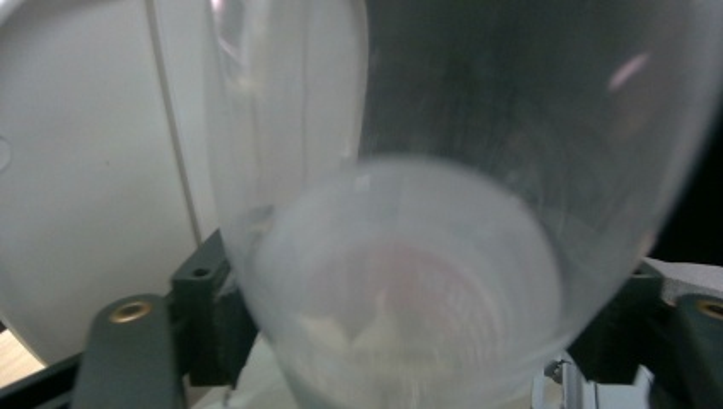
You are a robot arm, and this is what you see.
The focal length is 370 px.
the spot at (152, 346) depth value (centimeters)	5.7
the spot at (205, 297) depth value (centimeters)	6.9
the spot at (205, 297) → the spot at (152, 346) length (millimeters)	13
